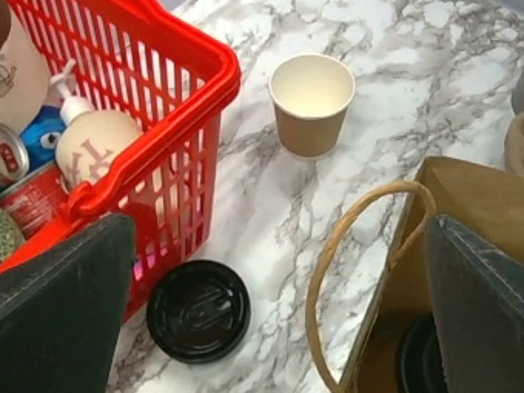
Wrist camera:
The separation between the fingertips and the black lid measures 41.7 centimeters.
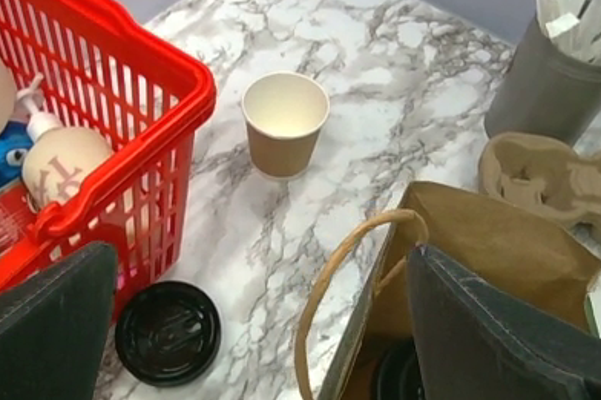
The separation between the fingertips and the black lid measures 40.4 centimeters.
